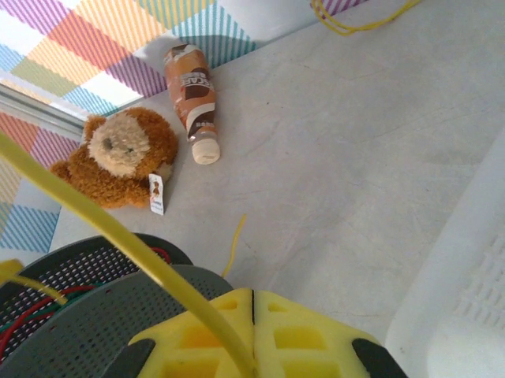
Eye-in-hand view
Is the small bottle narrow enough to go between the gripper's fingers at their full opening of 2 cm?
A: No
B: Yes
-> A
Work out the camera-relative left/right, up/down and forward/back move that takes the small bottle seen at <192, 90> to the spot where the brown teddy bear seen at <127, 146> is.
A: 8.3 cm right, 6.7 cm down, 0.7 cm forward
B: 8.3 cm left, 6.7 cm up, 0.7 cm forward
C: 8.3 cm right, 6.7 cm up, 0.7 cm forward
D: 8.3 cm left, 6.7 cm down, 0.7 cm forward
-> D
